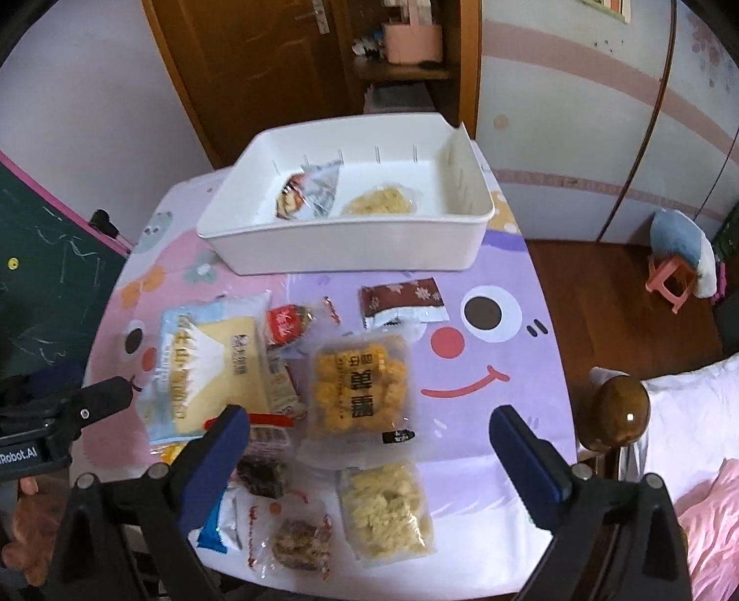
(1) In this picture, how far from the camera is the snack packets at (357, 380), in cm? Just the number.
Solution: 22.2
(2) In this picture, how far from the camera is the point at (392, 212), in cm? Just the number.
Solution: 34.0
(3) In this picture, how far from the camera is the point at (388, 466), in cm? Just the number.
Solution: 20.7
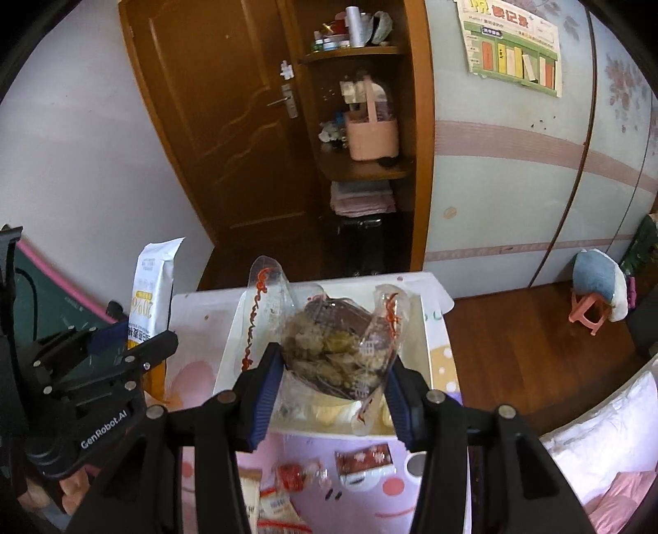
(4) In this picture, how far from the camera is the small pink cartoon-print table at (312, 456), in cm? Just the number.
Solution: 32.2
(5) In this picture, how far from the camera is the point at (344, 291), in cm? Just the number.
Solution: 43.0
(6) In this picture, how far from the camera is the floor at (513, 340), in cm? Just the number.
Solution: 99.6
